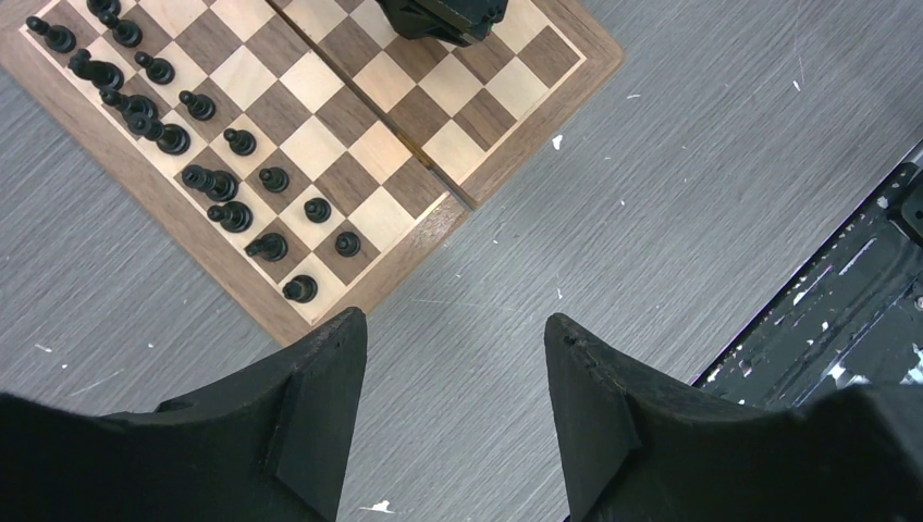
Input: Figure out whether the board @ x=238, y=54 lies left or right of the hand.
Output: left
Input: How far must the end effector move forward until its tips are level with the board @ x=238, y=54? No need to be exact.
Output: about 20 cm
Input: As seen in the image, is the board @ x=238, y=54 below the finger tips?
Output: no
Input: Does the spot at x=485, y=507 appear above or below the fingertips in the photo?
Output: below
